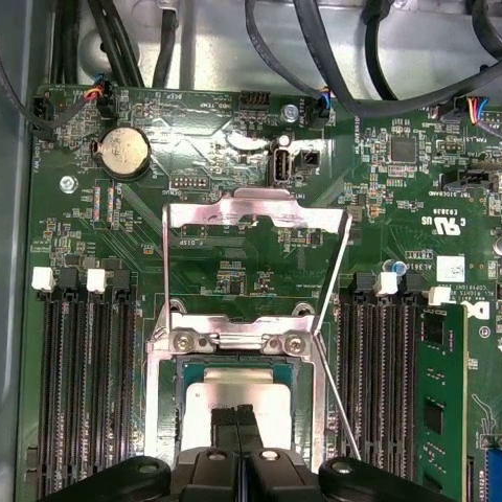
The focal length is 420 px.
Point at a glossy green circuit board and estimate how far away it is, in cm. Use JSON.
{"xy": [224, 136], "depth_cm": 18.1}
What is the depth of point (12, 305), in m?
0.17
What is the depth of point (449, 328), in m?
0.16
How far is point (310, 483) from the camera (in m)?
0.09
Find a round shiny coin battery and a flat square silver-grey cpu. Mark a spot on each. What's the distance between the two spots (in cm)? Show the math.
Round shiny coin battery: pixel (121, 153), depth ≈ 17.3 cm
Flat square silver-grey cpu: pixel (238, 388), depth ≈ 16.7 cm
Gap in the image plane ≈ 10.8 cm
Depth gap = 17.3 - 16.7 = 0.6 cm
Distance = √(gap in the image plane² + depth gap²) = √(10.8² + 0.6²) = 10.8 cm
